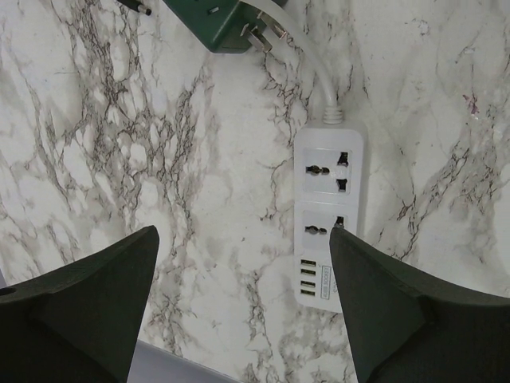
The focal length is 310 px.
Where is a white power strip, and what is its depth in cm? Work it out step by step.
Pixel: (330, 159)
Edge pixels: (295, 217), (358, 217)
Apparent size = 358 - 295 = 63 px
Real size ≈ 4.8 cm
Depth = focal length × real size / apparent size = 310 × 4.8 / 63 = 23.6 cm
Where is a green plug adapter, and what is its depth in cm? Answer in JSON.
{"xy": [227, 25], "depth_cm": 18.8}
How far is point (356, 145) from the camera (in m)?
0.210
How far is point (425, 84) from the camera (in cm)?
20.8
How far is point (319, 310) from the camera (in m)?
0.314
